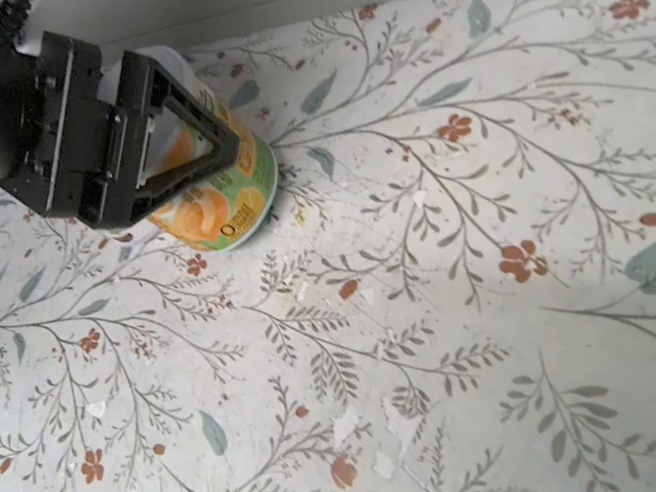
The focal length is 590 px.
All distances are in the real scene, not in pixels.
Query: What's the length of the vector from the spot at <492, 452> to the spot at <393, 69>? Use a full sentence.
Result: The actual distance between the spot at <492, 452> and the spot at <393, 69> is close to 19.7 centimeters.
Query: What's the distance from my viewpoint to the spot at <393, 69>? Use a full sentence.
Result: Relative to the camera, the spot at <393, 69> sits at a depth of 34.4 centimeters.
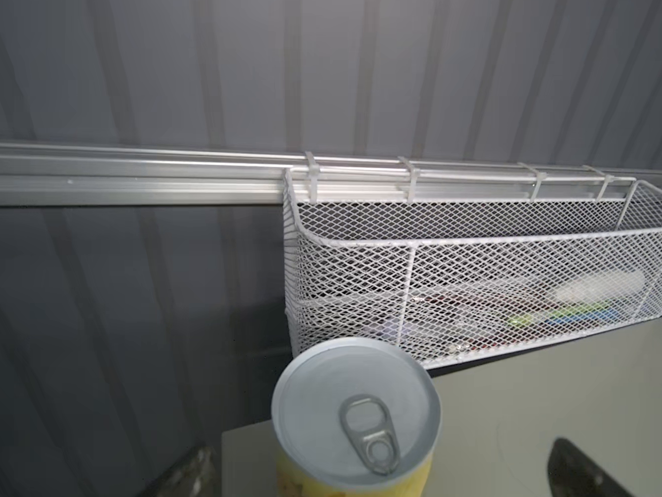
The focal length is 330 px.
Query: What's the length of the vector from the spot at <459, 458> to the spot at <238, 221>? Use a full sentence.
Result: The actual distance between the spot at <459, 458> and the spot at <238, 221> is close to 23.6 centimeters.
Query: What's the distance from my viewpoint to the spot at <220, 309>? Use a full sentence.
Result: Relative to the camera, the spot at <220, 309> sits at a depth of 33.5 centimeters.
